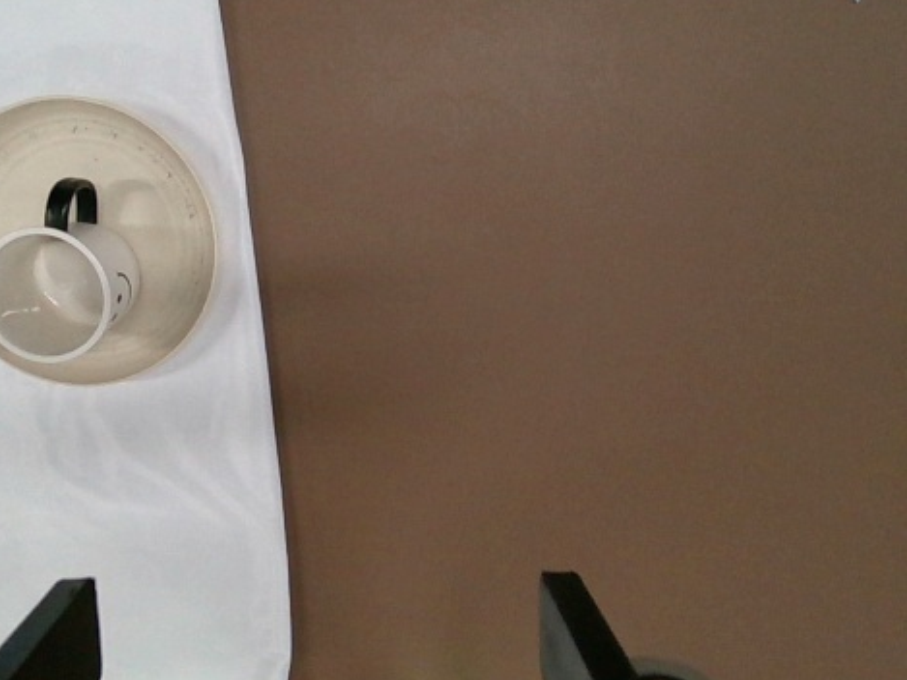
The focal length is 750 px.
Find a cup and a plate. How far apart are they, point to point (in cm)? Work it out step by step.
Cup: pixel (58, 283), depth ≈ 60.4 cm
Plate: pixel (45, 140), depth ≈ 57.9 cm
Difference in the image plane ≈ 11.0 cm
Depth difference = 60.4 - 57.9 = 2.5 cm
Total distance = √(difference in the image plane² + depth difference²) = √(11.0² + 2.5²) = 11.3 cm
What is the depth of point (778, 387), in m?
0.622
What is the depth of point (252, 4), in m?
0.566
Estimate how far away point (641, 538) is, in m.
0.654
